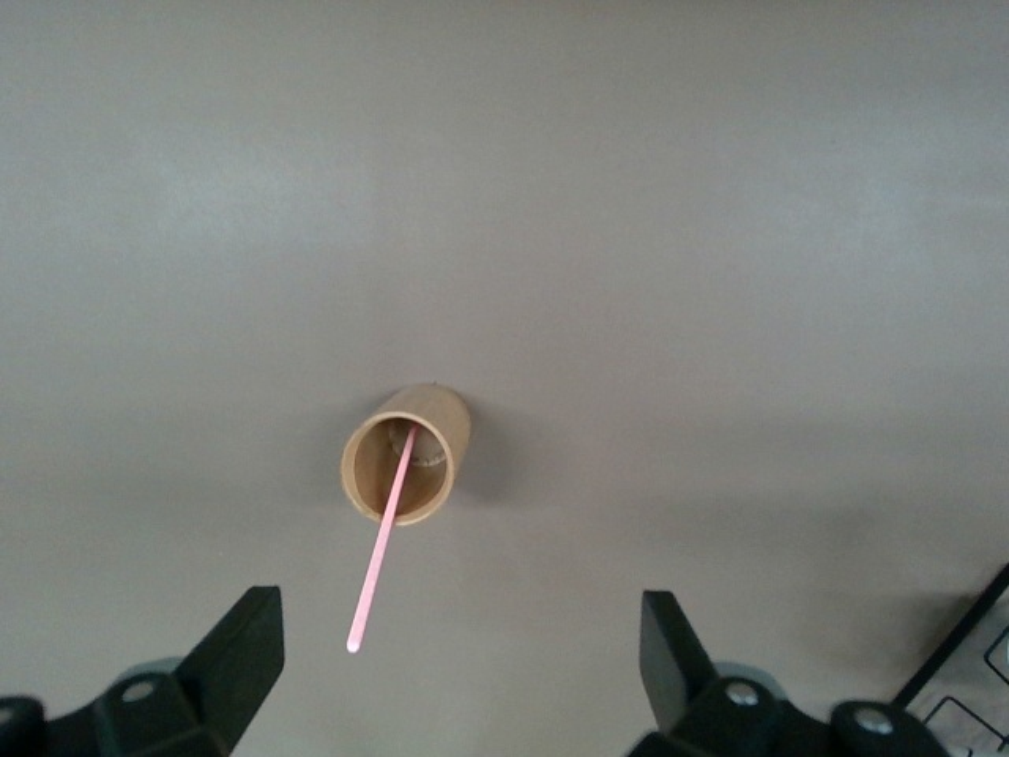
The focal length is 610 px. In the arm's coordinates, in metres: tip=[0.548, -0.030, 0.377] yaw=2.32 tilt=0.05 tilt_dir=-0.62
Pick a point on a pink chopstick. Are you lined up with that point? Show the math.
Pink chopstick: pixel (358, 623)
Where the gripper would land: (511, 395)
Offset right in the image: about -0.085 m
Offset up in the image: about -0.104 m
Image right, in the arm's axes = (cos(yaw), sin(yaw)) = (cos(2.32), sin(2.32)) = (-0.681, 0.732)
Image up, in the arm's axes = (-sin(yaw), cos(yaw)) = (-0.732, -0.681)
Move = offset right * image right + offset up * image up = -0.085 * (-0.681, 0.732) + (-0.104) * (-0.732, -0.681) = (0.134, 0.009) m
New position = tip + move = (0.548, -0.030) + (0.134, 0.009) = (0.682, -0.021) m
Length of the move = sqrt(0.134^2 + 0.009^2) = 0.134 m
Lined up (within 0.02 m)? 0.134 >= 0.02, so no
